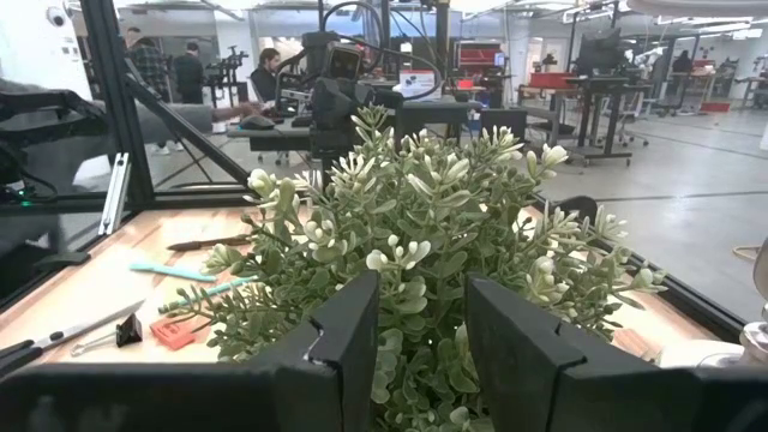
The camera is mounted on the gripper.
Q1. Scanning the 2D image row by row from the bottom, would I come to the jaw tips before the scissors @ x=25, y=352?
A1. No.

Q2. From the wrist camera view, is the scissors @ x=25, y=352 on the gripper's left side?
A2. Yes.

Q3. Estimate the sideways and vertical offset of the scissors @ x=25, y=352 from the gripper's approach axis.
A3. Aligning the claw with the scissors @ x=25, y=352 in the gripper's frame takes 13.0 inches left and 7.0 inches down.

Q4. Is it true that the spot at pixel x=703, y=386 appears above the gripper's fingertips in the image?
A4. No.

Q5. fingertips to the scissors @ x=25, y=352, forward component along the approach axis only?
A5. Counting only the direction the gripper points, the scissors @ x=25, y=352 is ahead of the jaw tips by 7.2 inches.

